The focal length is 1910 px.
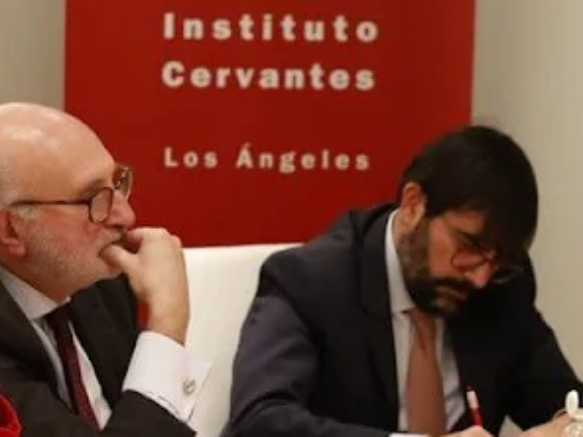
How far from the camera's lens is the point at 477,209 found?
3.61 metres

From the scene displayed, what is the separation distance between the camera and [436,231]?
144 inches

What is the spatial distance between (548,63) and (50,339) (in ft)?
8.46

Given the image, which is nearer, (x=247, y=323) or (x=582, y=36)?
(x=247, y=323)

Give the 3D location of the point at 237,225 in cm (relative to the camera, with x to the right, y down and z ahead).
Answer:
(-14, 2, 487)

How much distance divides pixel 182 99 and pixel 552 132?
3.81ft

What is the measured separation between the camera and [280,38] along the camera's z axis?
4.78 meters

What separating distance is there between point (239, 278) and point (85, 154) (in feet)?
2.50

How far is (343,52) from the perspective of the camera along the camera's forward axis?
4.80 m

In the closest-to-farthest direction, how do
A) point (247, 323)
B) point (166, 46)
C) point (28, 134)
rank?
point (28, 134)
point (247, 323)
point (166, 46)

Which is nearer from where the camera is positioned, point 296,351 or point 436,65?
point 296,351

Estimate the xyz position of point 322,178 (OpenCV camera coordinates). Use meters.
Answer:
(0.08, -0.10, 4.85)

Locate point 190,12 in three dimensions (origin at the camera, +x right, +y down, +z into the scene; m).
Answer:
(-0.25, -0.51, 4.75)

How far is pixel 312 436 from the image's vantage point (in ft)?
11.2

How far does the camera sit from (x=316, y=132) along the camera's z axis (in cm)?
483

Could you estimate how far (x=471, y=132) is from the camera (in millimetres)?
3643

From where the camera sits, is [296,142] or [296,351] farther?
[296,142]

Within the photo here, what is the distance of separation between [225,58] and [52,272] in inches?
69.6

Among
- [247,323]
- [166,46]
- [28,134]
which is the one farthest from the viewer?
[166,46]

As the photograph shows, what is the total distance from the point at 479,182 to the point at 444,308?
0.87ft

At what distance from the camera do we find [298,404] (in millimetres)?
3549

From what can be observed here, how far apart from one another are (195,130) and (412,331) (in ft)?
4.02

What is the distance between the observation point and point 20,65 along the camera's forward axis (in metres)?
5.40
